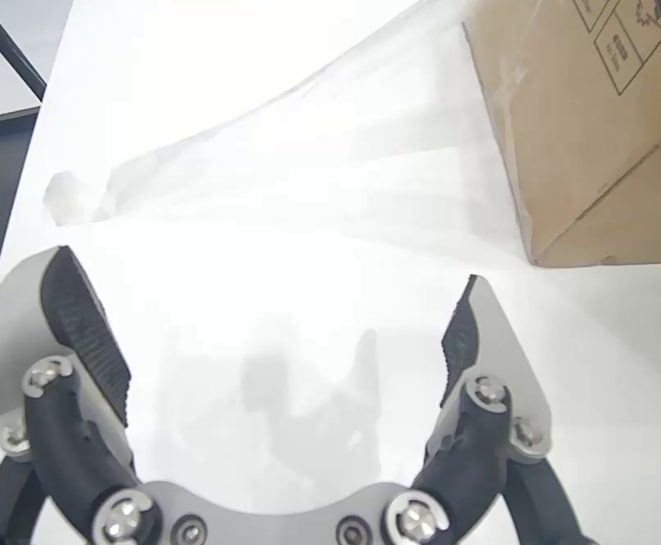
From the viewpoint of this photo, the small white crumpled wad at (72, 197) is 26.7cm away.
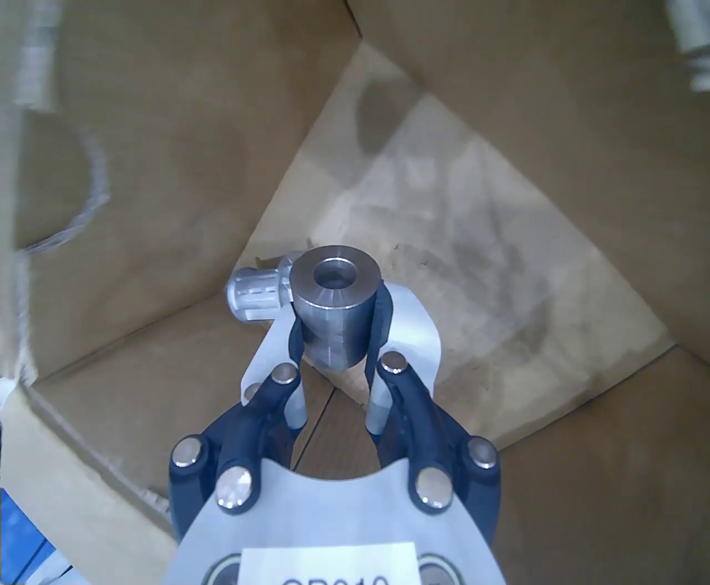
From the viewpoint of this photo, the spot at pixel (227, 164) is 14.2cm away.
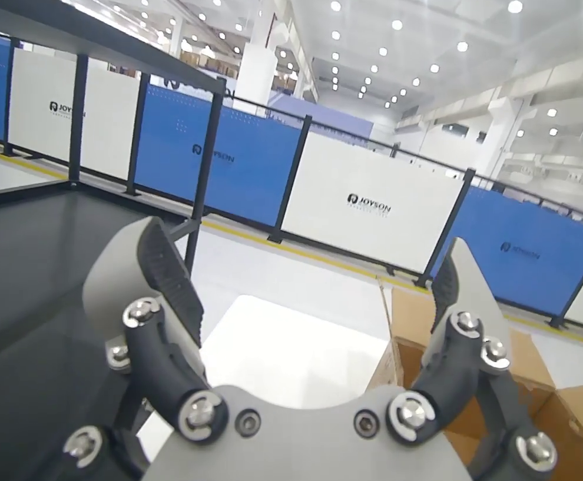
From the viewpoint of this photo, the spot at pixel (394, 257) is 265.1cm away.
